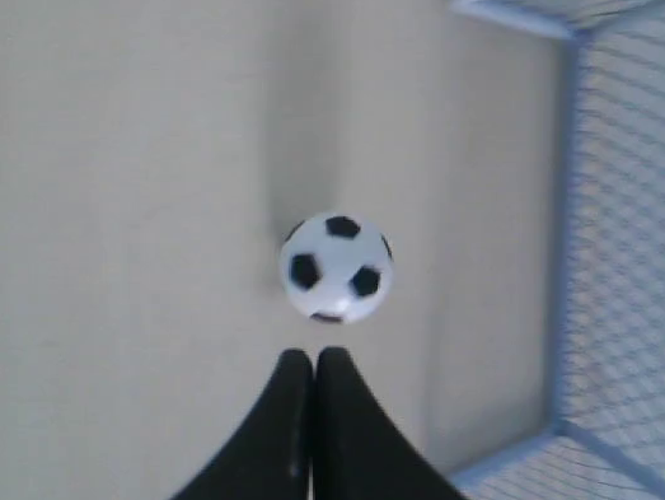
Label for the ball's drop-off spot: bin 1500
The point at [10, 206] or the goal near [633, 242], which one's closer?
the point at [10, 206]

please estimate depth for the point at [462, 213]
Give it in mm.
about 220 mm

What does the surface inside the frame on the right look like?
a criss-cross mesh

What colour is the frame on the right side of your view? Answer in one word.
Blue

Do you think the point at [374, 425] or the point at [460, 3] is closer to the camera?
the point at [374, 425]

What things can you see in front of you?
a soccer ball and a goal with a net

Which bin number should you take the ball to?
bin 1500

